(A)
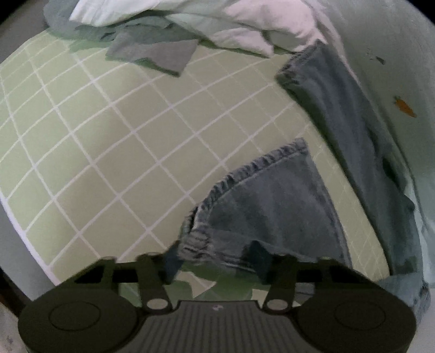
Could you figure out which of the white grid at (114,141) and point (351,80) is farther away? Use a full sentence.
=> In this photo, of the white grid at (114,141) and point (351,80), the more distant one is point (351,80).
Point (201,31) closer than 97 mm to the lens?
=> no
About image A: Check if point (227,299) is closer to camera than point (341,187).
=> yes
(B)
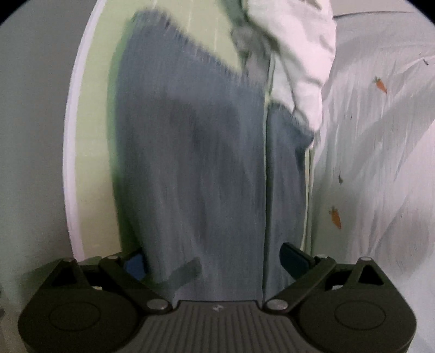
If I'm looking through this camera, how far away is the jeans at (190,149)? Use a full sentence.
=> Seen from the camera, the jeans at (190,149) lie at a depth of 169 mm.
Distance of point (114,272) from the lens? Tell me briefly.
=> Measured from the camera, point (114,272) is 78 mm away.
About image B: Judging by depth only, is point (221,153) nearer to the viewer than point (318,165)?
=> yes
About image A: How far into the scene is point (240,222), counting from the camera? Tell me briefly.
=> From the lens, point (240,222) is about 176 mm away.
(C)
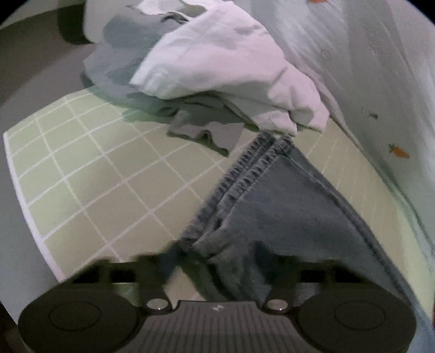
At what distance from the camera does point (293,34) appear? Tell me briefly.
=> Point (293,34) appears at a camera distance of 381 mm.
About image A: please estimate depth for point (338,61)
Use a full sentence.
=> The estimated depth of point (338,61) from the camera is 281 mm.
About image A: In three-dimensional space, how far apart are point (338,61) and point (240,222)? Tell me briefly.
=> The 3D distance between point (338,61) and point (240,222) comes to 383 mm.
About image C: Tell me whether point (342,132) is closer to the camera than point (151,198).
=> no
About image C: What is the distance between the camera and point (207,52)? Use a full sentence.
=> The distance between the camera and point (207,52) comes out to 188 mm.
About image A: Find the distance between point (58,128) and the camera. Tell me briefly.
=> The distance from the camera to point (58,128) is 133 mm.
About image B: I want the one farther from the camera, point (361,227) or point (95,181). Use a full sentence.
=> Between point (361,227) and point (95,181), the greater distance from the camera belongs to point (361,227).
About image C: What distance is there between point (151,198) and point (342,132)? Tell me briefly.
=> From point (151,198) to point (342,132) it is 503 mm.
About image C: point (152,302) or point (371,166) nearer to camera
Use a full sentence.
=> For point (152,302) versus point (371,166), closer to the camera is point (152,302).
